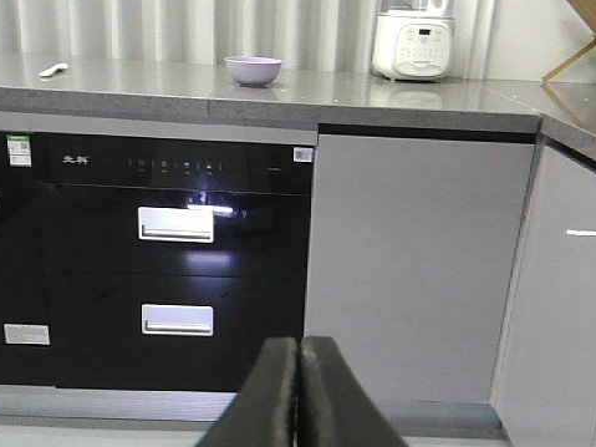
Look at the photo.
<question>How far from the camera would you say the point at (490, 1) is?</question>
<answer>I'd say 1.795 m.</answer>
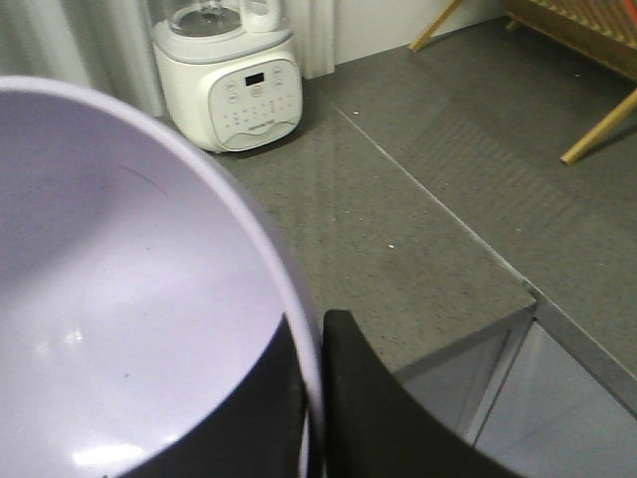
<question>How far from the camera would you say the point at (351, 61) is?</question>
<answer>I'd say 1.048 m.</answer>
